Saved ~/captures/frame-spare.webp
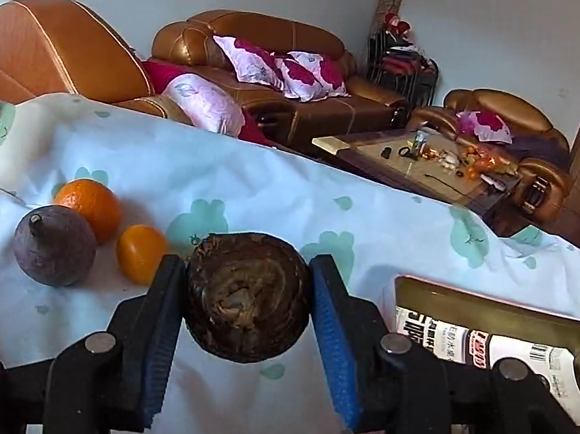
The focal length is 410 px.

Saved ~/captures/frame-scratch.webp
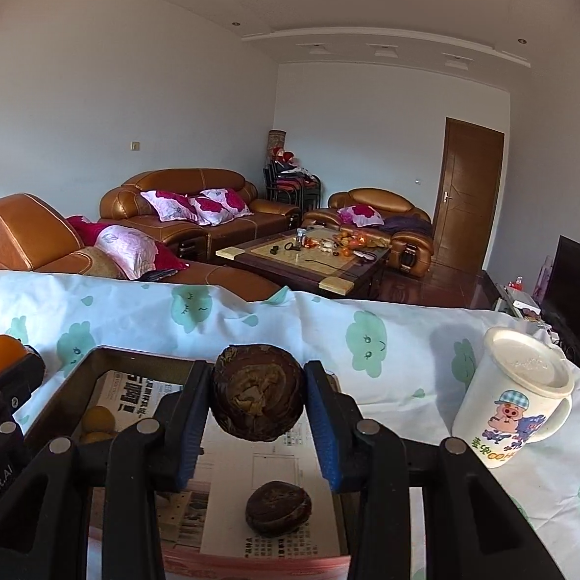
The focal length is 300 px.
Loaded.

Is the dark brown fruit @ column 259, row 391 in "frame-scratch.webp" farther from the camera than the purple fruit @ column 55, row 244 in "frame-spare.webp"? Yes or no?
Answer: no
